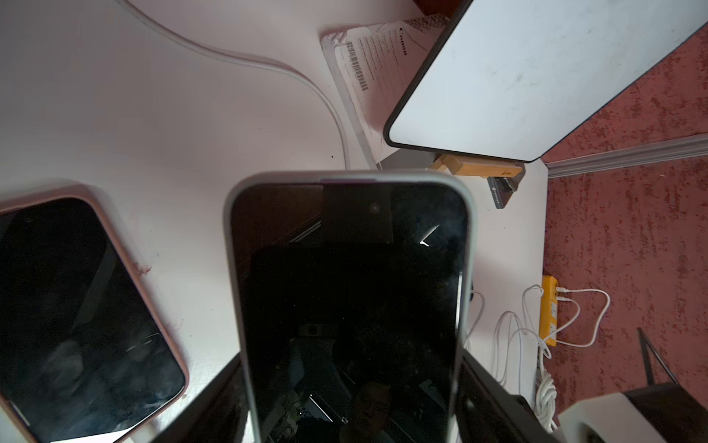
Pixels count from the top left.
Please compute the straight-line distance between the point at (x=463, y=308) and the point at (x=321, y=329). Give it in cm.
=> 4.3cm
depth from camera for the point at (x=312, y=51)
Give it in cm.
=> 26.8cm
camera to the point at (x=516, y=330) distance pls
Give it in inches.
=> 21.2in
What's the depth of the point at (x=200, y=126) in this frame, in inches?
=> 8.0in
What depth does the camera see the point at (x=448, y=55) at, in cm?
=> 19.9cm
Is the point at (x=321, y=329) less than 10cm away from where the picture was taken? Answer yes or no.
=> yes
